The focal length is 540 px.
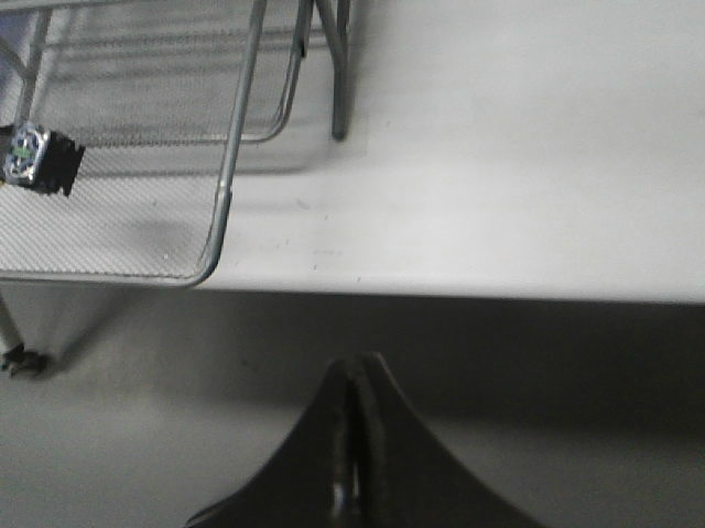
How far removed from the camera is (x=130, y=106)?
0.448 meters

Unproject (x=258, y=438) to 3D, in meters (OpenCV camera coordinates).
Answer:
(-0.181, 0.374, 1.089)

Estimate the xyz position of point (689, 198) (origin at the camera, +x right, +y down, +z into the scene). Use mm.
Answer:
(204, -32, 329)

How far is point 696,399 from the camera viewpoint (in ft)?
3.054

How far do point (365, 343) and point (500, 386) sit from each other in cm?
26.8

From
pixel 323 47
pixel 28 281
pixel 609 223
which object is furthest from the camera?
pixel 323 47

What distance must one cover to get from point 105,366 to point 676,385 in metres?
1.151

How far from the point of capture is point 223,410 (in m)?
1.126

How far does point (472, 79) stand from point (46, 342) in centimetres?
124.3

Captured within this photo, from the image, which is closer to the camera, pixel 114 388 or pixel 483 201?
pixel 483 201

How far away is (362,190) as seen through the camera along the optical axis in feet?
1.243

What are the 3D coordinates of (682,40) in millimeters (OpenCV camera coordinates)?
(224, -142, 367)

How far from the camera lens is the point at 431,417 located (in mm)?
1020

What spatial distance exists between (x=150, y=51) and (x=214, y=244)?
277 millimetres

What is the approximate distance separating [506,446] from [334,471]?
1000 millimetres

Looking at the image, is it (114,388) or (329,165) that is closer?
(329,165)

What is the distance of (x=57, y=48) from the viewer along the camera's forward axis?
486 mm

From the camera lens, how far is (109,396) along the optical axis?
1.202m

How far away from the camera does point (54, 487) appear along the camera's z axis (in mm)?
1162

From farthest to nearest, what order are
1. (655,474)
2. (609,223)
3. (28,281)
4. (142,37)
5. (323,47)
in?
(655,474)
(142,37)
(323,47)
(609,223)
(28,281)

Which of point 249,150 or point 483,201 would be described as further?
point 249,150

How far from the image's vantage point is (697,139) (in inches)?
13.40

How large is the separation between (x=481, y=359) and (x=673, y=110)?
0.747 m
